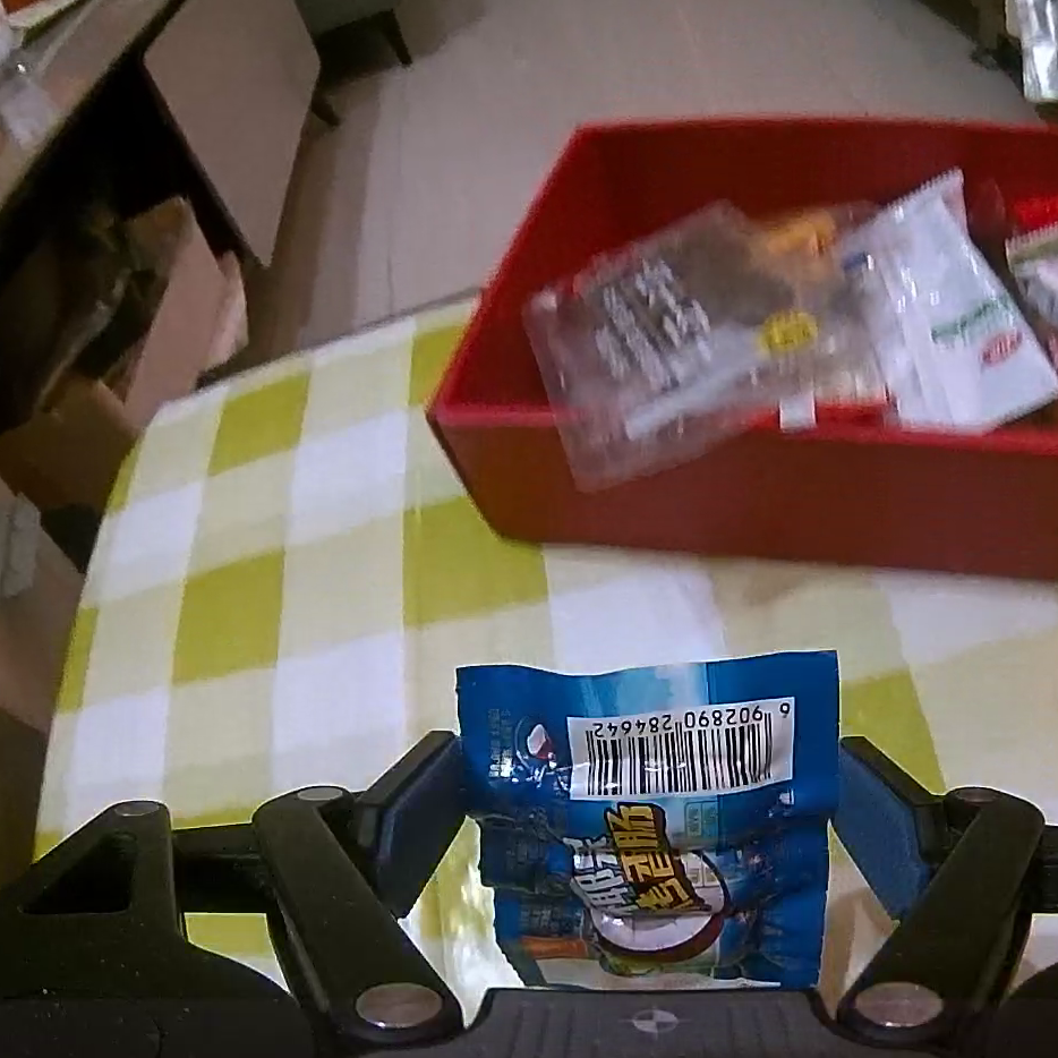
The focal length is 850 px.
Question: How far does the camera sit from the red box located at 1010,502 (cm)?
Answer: 22.8cm.

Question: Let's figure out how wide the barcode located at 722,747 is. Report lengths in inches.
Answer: 0.6in.

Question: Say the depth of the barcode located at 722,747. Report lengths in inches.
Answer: 5.6in.

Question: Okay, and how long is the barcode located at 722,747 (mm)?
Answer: 38mm.

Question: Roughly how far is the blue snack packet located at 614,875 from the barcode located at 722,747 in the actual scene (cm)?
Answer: 3.0cm.

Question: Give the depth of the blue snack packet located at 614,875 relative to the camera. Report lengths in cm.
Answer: 14.1cm.

